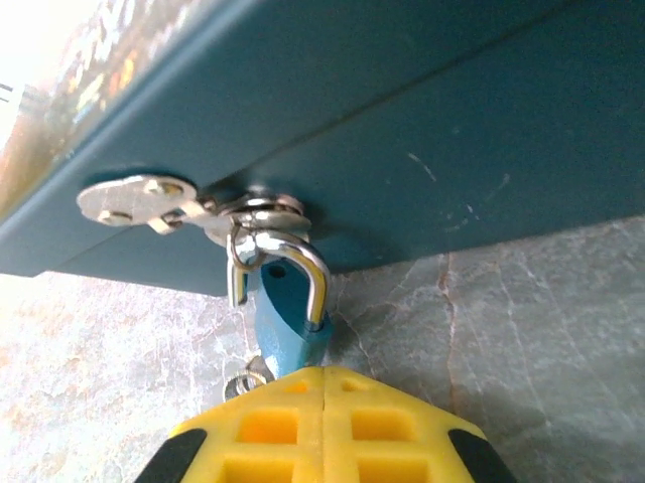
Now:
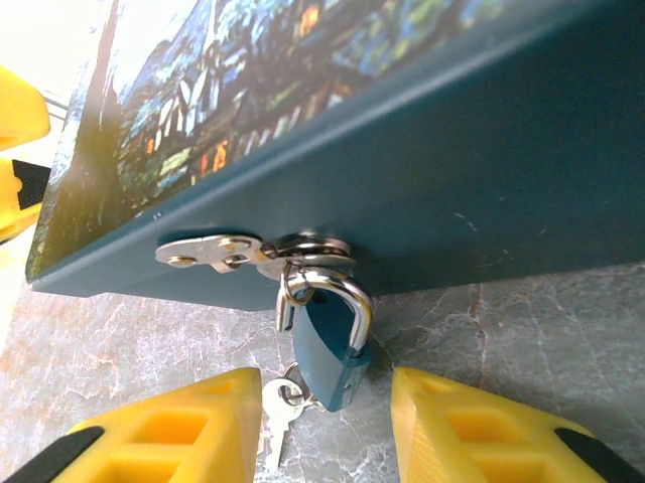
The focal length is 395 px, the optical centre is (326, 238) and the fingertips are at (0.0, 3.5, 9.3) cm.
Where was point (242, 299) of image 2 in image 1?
[204, 279]
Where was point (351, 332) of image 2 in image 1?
[308, 304]
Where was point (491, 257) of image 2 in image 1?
[456, 217]
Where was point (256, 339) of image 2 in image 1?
[223, 325]
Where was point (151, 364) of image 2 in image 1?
[118, 357]
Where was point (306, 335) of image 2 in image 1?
[265, 311]
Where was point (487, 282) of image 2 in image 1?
[456, 251]
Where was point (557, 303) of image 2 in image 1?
[528, 270]
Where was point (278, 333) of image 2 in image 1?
[245, 318]
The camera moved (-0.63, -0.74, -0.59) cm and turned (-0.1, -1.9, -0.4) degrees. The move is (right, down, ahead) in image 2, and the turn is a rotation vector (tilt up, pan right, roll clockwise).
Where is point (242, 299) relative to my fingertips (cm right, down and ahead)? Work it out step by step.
Match in image 1: (204, 279)
Lens distortion: small
Corrected for the turn = (204, 279) rotated by (0.1, 1.9, 0.4) degrees = (218, 277)
Shift in x = 218 − 242 = -24 px
Pixels from centre = 218 − 326 = -108 px
Depth = (focal length × move right − pixels from centre × move ahead) ÷ shift = (395 × (-0.63) − (-108) × (-0.59)) ÷ (-24) = (-248.85 − 63.72) ÷ (-24) = -312.57 ÷ (-24) = 13.0 cm
Right of the camera = (x − centre x) × depth ÷ focal length = (242 − 326) × 13.0 ÷ 395 = -2.8 cm
Down from the camera = (y − centre y) × depth ÷ focal length = (299 − 238) × 13.0 ÷ 395 = 2.0 cm
From the fingertips = (right, down, depth) − fingertips = (-2.8, 2.0, 13.0) − (0.0, 3.5, 9.3) = (-2.8, -1.5, 3.7) cm
Between the fingers? no
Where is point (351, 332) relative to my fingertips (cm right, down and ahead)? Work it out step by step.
Match in image 1: (308, 304)
Lens distortion: small
Corrected for the turn = (308, 304) rotated by (0.1, 1.9, 0.4) degrees = (321, 303)
Shift in x = 321 − 351 = -30 px
Pixels from centre = 321 − 326 = -5 px
Depth = (focal length × move right − pixels from centre × move ahead) ÷ shift = (395 × (-0.63) − (-5) × (-0.59)) ÷ (-30) = (-248.85 − 2.95) ÷ (-30) = -251.8 ÷ (-30) = 8.4 cm
Right of the camera = (x − centre x) × depth ÷ focal length = (351 − 326) × 8.4 ÷ 395 = 0.5 cm
Down from the camera = (y − centre y) × depth ÷ focal length = (332 − 238) × 8.4 ÷ 395 = 2.0 cm
From the fingertips = (right, down, depth) − fingertips = (0.5, 2.0, 8.4) − (0.0, 3.5, 9.3) = (0.5, -1.5, -0.9) cm
Between the fingers? maybe
